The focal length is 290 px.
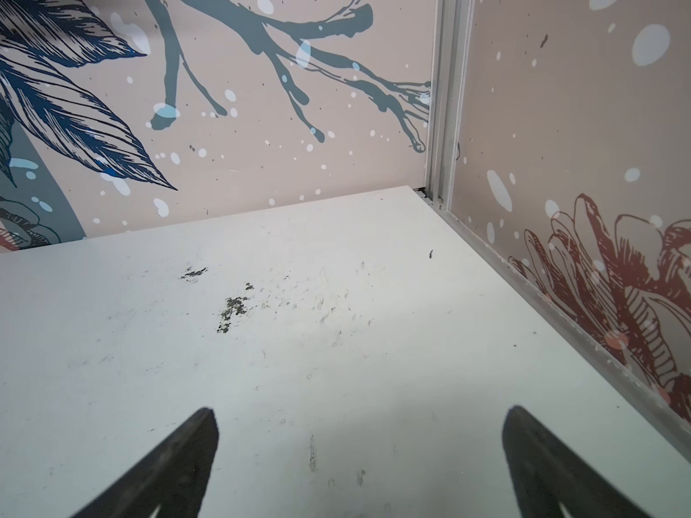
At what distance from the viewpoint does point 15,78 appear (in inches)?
14.41

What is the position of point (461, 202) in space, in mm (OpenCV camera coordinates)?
(198, -90, 481)

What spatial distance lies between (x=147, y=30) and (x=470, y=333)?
491 millimetres

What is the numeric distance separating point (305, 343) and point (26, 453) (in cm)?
19.6

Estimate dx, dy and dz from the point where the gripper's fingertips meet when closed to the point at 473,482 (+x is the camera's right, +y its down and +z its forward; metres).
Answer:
(0.072, 0.075, 0.075)

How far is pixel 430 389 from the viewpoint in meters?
0.217

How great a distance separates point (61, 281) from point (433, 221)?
1.546 feet

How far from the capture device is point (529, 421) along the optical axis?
81mm

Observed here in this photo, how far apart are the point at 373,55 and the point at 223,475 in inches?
18.91

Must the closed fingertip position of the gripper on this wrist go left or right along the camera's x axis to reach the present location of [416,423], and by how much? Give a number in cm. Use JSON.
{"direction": "right", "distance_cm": 4.5}

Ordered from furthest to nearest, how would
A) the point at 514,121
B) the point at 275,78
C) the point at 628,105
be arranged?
the point at 275,78, the point at 514,121, the point at 628,105

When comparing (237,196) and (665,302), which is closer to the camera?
(665,302)

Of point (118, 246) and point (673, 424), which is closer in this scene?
point (673, 424)

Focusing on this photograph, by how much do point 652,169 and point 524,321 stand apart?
0.144m

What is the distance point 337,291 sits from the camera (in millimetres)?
311

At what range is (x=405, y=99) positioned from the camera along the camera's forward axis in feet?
1.499

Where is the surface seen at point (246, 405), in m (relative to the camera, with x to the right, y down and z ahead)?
(-0.073, 0.102, 0.222)

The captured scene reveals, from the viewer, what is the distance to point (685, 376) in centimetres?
21.1

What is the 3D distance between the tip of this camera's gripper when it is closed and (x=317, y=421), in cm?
12.8

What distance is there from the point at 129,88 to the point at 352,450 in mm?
475

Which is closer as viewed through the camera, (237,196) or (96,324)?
(96,324)

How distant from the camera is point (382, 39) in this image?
16.12 inches

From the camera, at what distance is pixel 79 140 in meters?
0.408

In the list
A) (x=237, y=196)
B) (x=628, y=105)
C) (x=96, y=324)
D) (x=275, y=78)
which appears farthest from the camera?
(x=237, y=196)

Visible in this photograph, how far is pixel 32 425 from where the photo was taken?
0.227m

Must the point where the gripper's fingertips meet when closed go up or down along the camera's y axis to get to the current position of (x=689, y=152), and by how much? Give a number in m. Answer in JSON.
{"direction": "up", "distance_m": 0.117}

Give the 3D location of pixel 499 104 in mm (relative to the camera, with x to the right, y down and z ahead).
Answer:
(193, -181, 351)
